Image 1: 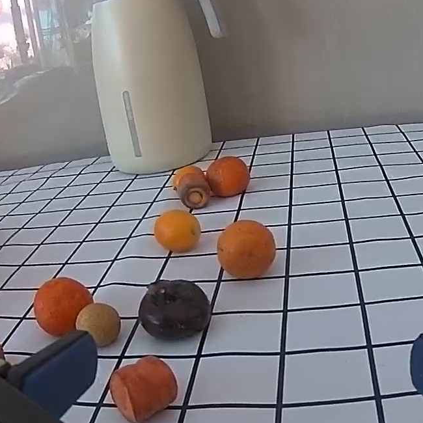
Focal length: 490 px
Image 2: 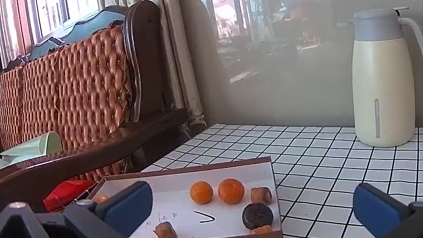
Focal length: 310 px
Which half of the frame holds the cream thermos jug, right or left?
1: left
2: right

2

